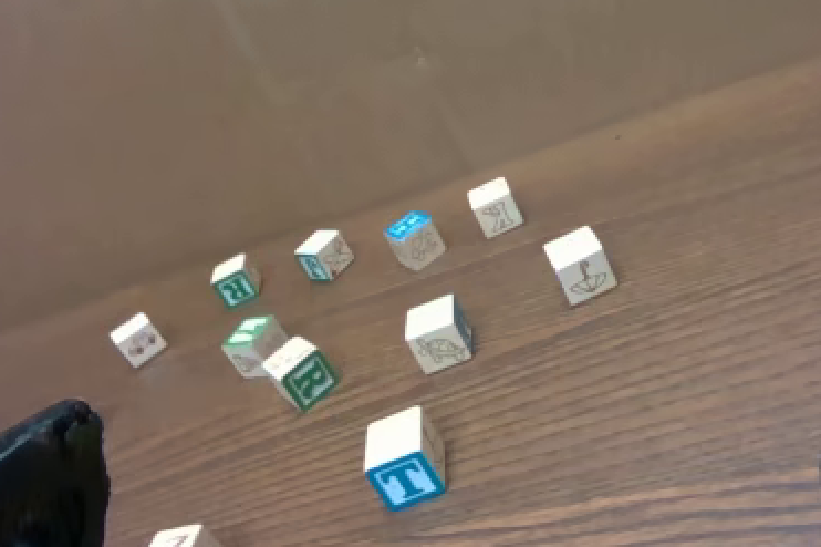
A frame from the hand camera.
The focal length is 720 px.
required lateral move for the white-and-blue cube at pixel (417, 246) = left
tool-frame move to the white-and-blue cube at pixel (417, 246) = left: 5.1 centimeters, then down: 19.2 centimeters, then forward: 38.9 centimeters
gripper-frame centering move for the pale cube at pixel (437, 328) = left: 2.8 centimeters, then down: 17.4 centimeters
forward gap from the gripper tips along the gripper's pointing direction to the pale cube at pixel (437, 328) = 26.4 centimeters
